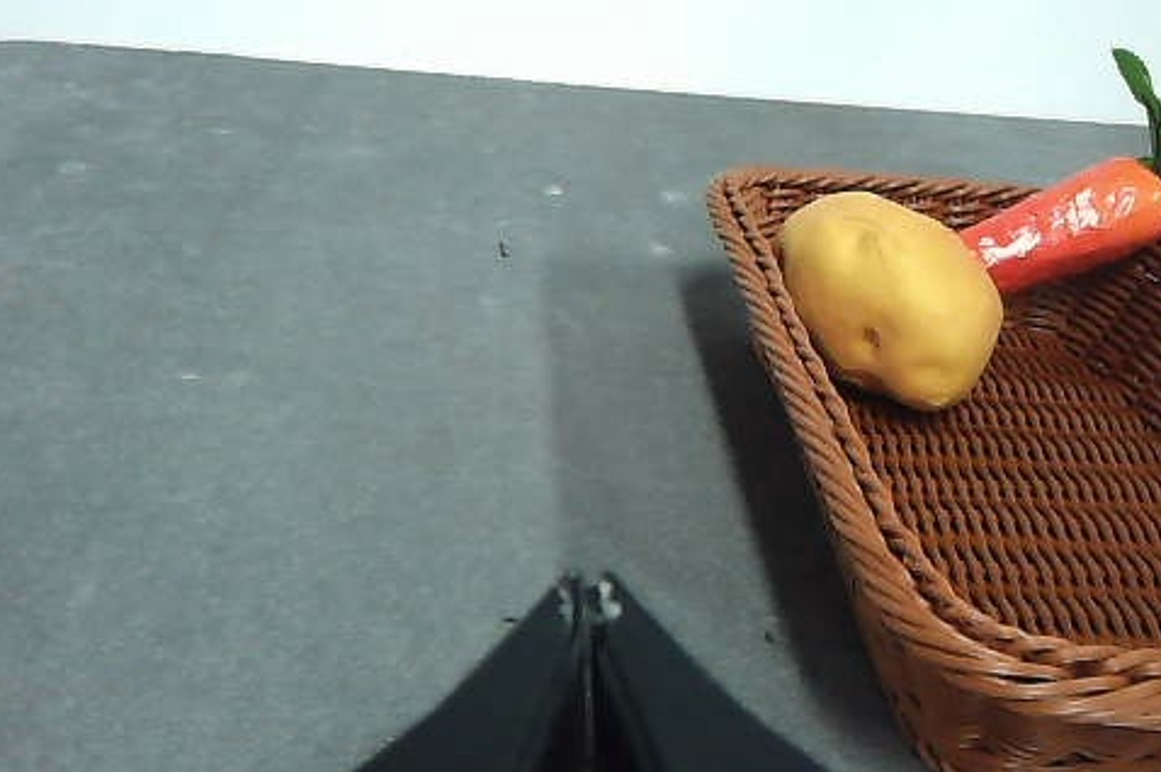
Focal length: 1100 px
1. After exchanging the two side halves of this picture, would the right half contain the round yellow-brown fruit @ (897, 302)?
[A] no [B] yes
A
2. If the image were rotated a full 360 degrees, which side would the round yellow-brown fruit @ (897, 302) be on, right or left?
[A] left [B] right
B
